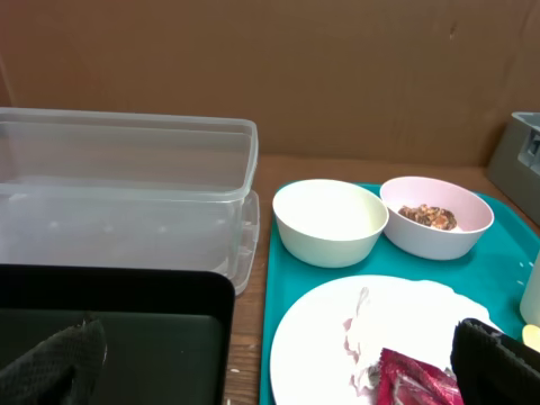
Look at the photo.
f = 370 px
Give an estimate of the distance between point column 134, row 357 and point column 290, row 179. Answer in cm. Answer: 33.1
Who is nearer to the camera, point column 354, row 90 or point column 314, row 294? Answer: point column 314, row 294
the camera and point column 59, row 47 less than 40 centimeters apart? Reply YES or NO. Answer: NO.
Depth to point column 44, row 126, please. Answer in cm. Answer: 43.5
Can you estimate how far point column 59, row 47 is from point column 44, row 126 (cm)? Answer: 19.6
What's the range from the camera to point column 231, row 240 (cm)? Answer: 30.7
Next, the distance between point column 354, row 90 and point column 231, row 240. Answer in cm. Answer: 36.4
